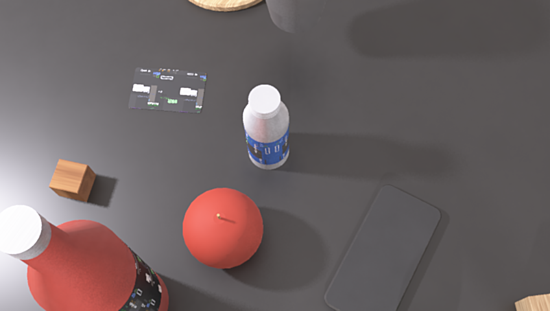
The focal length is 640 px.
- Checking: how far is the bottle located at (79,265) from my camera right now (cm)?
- Around 44.5 centimetres.
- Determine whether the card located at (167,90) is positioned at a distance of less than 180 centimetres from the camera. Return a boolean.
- True
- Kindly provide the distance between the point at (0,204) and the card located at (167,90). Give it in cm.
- Around 22.6 centimetres.
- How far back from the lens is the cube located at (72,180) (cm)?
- Around 67.8 centimetres.
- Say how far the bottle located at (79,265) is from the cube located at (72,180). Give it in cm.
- Around 25.2 centimetres.
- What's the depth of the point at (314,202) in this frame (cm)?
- Around 69.8 centimetres.
